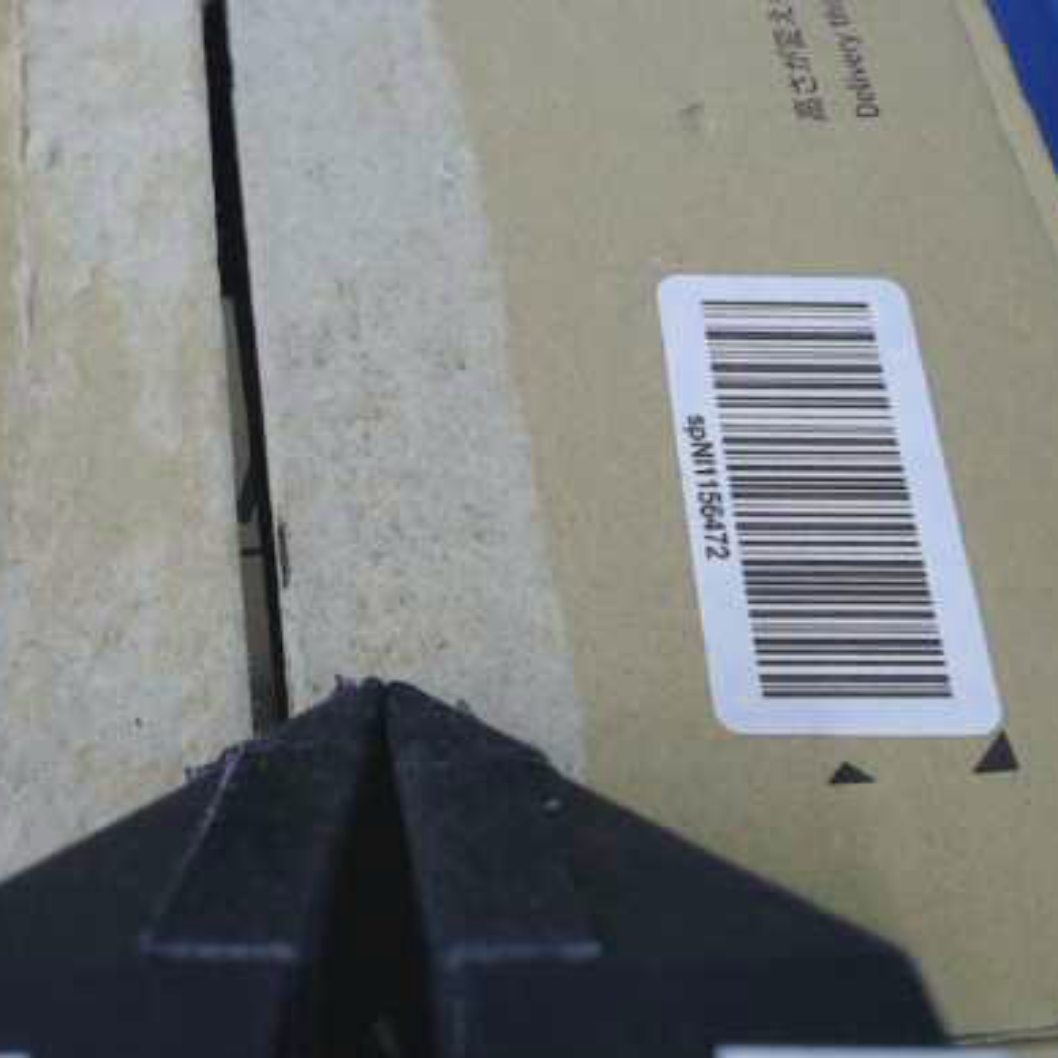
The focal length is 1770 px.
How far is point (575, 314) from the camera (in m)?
0.183
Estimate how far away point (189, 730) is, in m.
0.160
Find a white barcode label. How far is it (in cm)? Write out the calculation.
Location: (839, 599)
Edge pixels: (690, 524), (946, 488)
Apparent span = sqrt((946 - 690)^2 + (524 - 488)^2) = 259 px
Real span ≈ 2.7 cm
Distance = focal length * real span / apparent span = 1770 * 2.7 / 259 = 18.5 cm
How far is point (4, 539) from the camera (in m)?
0.169
